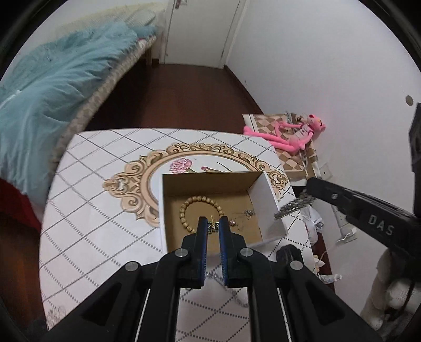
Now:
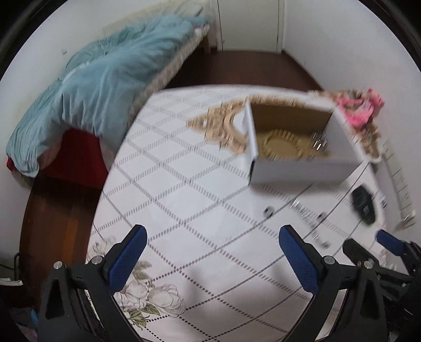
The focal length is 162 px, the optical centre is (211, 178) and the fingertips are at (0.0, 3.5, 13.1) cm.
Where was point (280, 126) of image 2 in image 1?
[200, 190]
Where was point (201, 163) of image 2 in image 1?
[119, 237]
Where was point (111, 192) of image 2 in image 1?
[46, 261]
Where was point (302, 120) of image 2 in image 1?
[226, 183]
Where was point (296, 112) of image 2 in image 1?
[219, 178]
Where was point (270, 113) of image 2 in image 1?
[189, 182]
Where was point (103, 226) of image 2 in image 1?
[51, 296]
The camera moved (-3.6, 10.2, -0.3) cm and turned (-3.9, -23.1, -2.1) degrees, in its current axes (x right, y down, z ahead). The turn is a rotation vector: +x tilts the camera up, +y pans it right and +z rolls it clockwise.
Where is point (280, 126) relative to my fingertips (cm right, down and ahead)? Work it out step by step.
Match in image 1: (200, 190)
Lens distortion: too large to triangulate
Depth by eye ≈ 27.8 cm
Right of the camera ≈ 13.1 cm
Down from the camera ≈ -9.9 cm
Offset = (right, down, depth) − fingertips = (13.1, -9.9, 27.8) − (0.0, 3.5, 13.1) = (13.1, -13.4, 14.7) cm
Is that point where the fingertips would close? no
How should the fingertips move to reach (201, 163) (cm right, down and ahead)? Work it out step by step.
Match in image 1: (119, 237)
Lens distortion: too large to triangulate
Depth by eye ≈ 27.4 cm
Right of the camera = (x − centre x) × depth / focal length = (201 − 211) × 27.4 / 162 = -1.7 cm
Down from the camera = (y − centre y) × depth / focal length = (163 − 178) × 27.4 / 162 = -2.5 cm
Offset = (right, down, depth) − fingertips = (-1.7, -2.5, 27.4) − (0.0, 3.5, 13.1) = (-1.7, -6.0, 14.3) cm
Is that point where the fingertips would close? no
